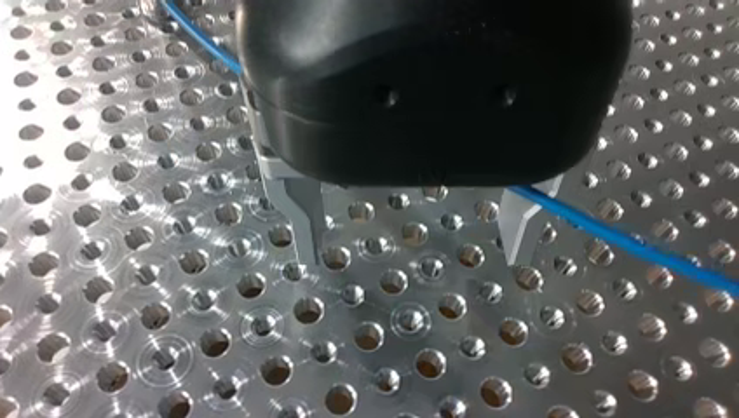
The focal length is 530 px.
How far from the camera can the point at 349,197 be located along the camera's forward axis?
0.613ft

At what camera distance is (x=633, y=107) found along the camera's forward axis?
22.4 cm

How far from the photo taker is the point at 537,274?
17.6cm

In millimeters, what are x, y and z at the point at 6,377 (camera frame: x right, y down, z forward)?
(-103, 42, 147)

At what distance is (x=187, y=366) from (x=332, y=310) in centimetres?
4.4

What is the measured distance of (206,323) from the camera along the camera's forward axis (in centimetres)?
15.9

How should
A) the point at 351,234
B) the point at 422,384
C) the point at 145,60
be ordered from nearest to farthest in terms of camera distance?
the point at 422,384 → the point at 351,234 → the point at 145,60

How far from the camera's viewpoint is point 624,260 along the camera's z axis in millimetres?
182

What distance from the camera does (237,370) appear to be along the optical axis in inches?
6.01

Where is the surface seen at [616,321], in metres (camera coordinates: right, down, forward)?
(0.077, 0.031, 0.170)

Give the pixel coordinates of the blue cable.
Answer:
(628, 239)

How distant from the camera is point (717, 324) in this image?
0.563 ft

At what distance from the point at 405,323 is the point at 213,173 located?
0.09 meters

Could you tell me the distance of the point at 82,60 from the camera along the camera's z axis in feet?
0.69

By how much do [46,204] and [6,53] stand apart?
0.08 metres

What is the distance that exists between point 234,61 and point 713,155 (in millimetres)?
195

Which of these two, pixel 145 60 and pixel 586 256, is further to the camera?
pixel 145 60
